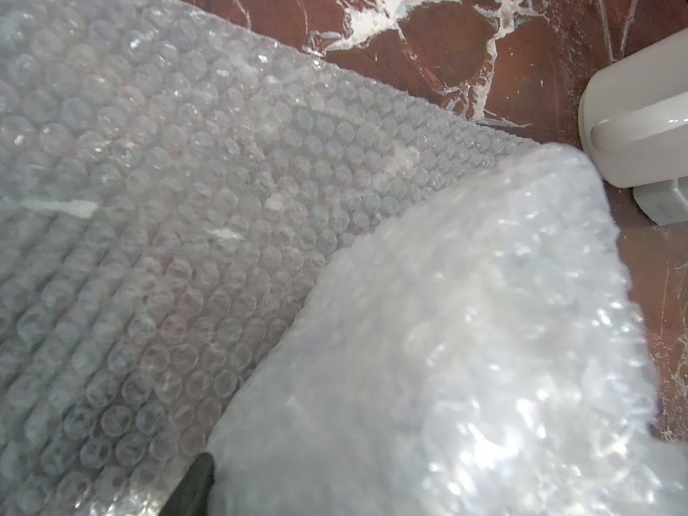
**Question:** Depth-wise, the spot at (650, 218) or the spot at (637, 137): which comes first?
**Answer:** the spot at (637, 137)

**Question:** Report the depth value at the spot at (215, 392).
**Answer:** 12.5 centimetres

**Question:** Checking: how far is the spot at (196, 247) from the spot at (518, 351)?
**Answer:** 10.5 centimetres

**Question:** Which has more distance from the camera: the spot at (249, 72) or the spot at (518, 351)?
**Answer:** the spot at (249, 72)

